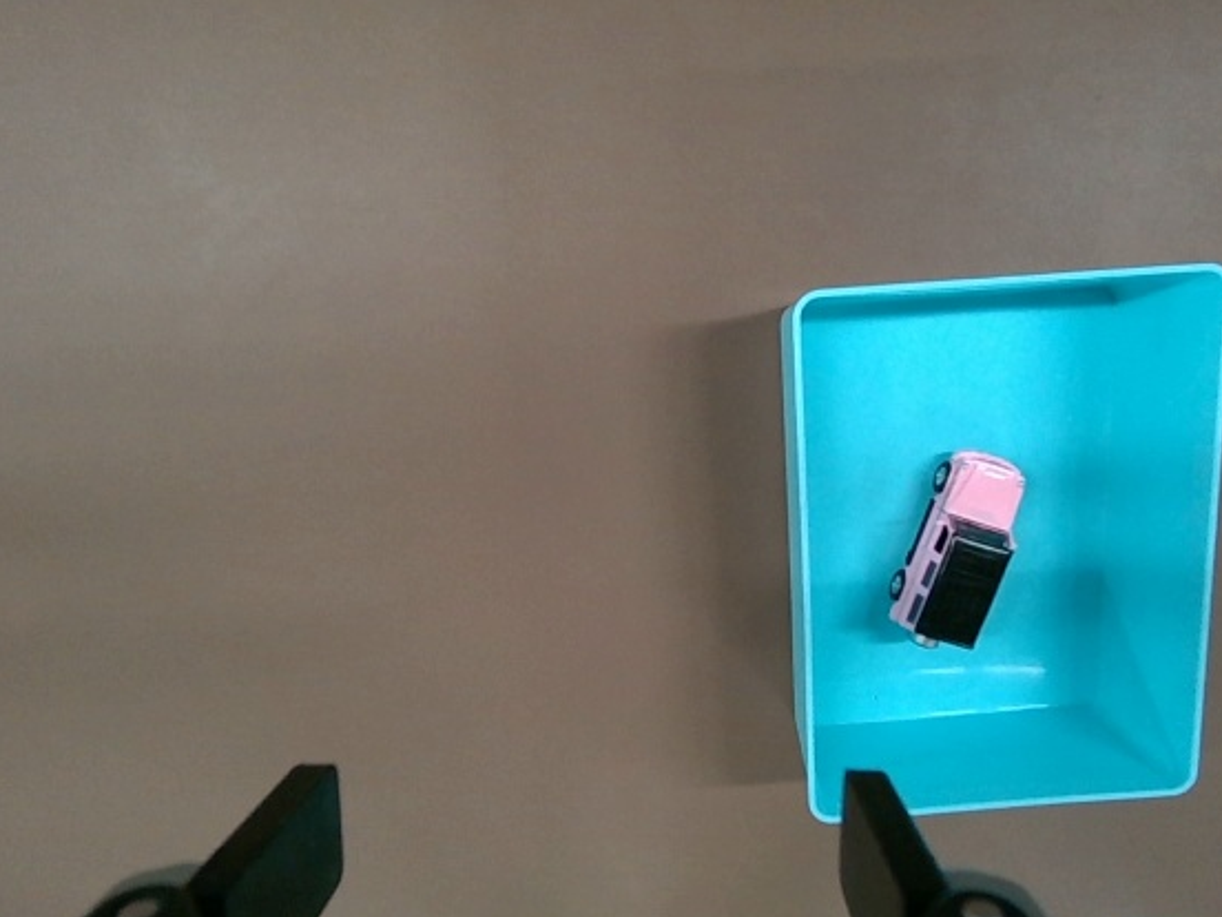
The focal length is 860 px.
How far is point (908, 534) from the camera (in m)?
0.597
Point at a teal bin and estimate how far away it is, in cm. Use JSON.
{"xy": [1085, 375], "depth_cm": 57.4}
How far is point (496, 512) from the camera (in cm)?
58.4
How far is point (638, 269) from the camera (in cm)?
55.1
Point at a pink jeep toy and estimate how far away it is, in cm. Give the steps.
Position in the image: (944, 590)
Edge pixels: (920, 644), (996, 457)
Size in the image = √((996 - 920)² + (644 - 457)²) = 202 px
Physical size ≈ 13.1 cm
Depth = focal length · physical size / size in the image = 860 · 13.1 / 202 = 55.8 cm
